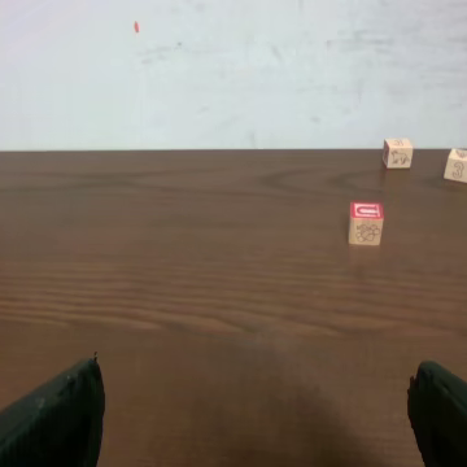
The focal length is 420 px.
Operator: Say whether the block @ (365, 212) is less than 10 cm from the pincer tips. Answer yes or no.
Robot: No.
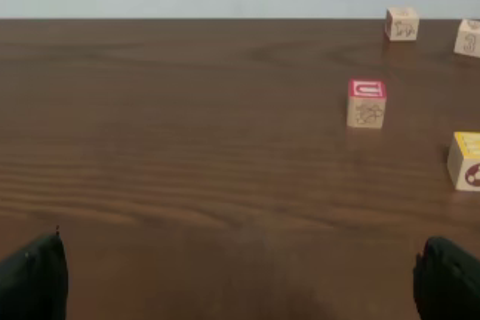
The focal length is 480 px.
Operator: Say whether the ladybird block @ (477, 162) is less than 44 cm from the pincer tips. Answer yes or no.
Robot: Yes.
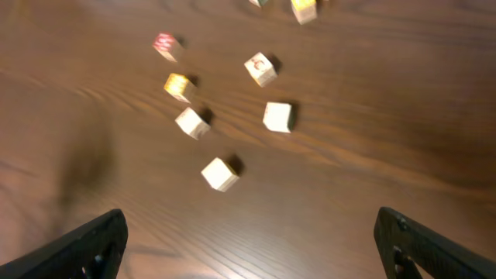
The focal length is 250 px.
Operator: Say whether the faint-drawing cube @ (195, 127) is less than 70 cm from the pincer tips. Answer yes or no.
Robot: Yes.
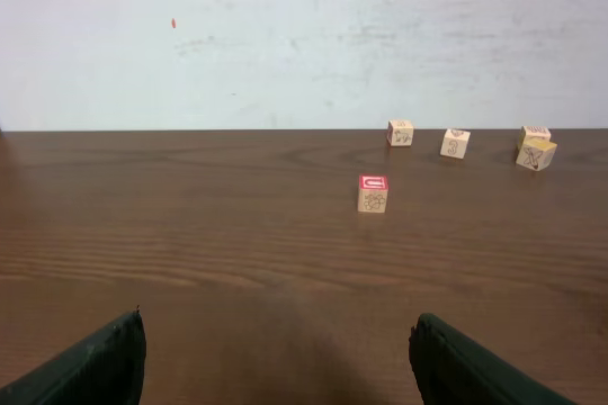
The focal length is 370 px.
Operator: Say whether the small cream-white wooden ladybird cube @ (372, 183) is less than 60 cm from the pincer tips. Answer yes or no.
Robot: Yes.
